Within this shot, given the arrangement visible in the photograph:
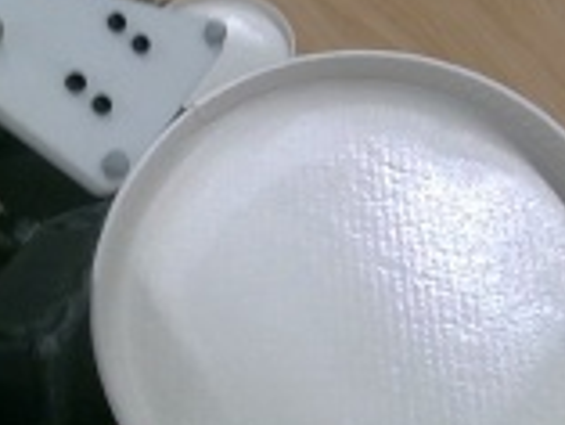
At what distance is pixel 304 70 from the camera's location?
3.40 inches

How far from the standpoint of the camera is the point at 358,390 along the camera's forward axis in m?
0.07

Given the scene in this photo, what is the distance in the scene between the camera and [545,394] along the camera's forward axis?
0.07 metres

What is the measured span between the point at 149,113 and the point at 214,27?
0.03 m

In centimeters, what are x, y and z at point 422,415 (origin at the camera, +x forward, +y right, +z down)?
(7.4, 1.3, 1.9)

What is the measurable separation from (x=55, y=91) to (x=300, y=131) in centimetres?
8.9

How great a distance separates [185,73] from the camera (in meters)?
0.19

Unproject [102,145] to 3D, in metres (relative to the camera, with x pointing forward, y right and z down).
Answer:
(0.165, -0.038, -0.014)

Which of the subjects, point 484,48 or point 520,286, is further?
point 484,48

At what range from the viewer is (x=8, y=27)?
0.15 meters

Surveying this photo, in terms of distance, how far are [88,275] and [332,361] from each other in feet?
0.09

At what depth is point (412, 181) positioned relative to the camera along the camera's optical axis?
8.4cm

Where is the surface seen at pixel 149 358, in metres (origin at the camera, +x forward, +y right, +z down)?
(0.076, -0.013, 0.014)

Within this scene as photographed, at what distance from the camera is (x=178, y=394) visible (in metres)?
0.07

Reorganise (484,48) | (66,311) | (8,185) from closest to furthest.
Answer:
(66,311), (8,185), (484,48)

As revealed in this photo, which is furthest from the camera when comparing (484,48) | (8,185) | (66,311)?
(484,48)

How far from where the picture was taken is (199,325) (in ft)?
0.26

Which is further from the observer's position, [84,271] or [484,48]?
[484,48]

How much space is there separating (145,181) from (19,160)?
107mm

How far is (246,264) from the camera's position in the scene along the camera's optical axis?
8.0cm

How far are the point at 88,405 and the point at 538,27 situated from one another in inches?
17.60
